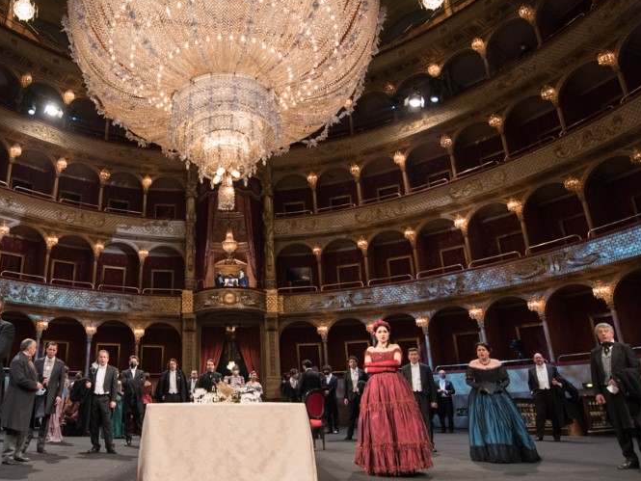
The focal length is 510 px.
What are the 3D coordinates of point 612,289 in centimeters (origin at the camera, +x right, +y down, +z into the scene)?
(785, 138, 1595)

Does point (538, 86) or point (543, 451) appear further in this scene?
point (538, 86)

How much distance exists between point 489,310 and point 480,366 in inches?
480

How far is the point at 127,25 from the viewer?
6983 mm

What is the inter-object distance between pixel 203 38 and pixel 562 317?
15.6m

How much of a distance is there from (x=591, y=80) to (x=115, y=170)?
1795 cm

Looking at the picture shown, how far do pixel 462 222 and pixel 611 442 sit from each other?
1020cm

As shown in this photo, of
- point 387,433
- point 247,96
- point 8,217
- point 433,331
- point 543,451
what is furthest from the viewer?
point 433,331

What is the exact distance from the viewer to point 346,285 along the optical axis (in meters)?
21.0

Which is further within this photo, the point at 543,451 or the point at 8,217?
the point at 8,217

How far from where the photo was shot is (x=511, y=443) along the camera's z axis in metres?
7.17

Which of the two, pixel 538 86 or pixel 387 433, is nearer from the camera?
pixel 387 433

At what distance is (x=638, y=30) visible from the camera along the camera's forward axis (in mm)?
17211

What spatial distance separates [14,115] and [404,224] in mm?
15593

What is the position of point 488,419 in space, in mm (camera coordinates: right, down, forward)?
(2123, 2387, 7285)

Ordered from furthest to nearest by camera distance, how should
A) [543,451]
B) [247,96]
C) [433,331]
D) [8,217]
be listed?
[433,331] → [8,217] → [543,451] → [247,96]

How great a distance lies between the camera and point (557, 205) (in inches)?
764

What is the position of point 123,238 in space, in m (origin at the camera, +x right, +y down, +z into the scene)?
(-8.39, -0.07, 20.40)

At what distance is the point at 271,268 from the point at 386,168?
21.9 feet

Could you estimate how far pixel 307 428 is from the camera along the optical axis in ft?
14.4

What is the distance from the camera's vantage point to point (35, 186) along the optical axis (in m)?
19.5

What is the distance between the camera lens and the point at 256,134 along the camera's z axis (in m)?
7.53

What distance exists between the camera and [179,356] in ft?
66.9
